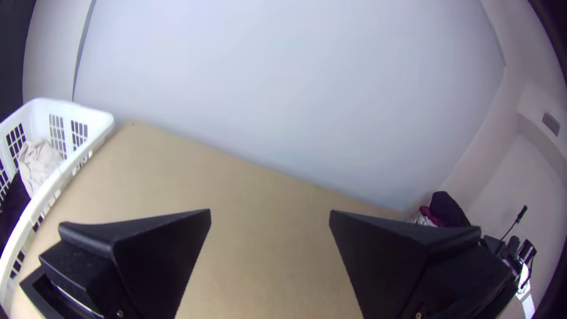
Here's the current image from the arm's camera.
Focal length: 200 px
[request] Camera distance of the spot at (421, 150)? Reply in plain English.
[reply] The estimated depth of the spot at (421, 150) from the camera is 73.9 centimetres.
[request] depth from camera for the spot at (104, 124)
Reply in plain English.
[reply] The spot at (104, 124) sits 34.2 centimetres from the camera.
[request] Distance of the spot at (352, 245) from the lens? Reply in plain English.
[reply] The distance between the lens and the spot at (352, 245) is 7.9 centimetres.
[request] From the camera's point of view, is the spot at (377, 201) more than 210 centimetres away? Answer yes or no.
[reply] no
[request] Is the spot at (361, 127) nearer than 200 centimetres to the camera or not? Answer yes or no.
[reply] yes
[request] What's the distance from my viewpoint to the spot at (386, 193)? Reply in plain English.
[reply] The estimated depth of the spot at (386, 193) from the camera is 85.8 centimetres.
